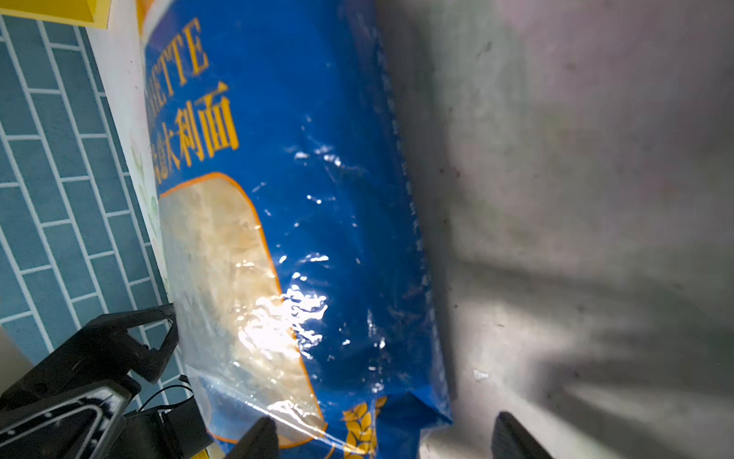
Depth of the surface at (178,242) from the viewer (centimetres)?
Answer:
11.1 cm.
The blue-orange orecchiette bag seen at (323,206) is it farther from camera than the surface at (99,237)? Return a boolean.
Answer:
False
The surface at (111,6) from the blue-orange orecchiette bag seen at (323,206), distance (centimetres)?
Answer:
43.6 cm.
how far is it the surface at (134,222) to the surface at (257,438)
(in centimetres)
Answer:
67.0 cm.
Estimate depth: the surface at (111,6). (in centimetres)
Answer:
36.1 cm.
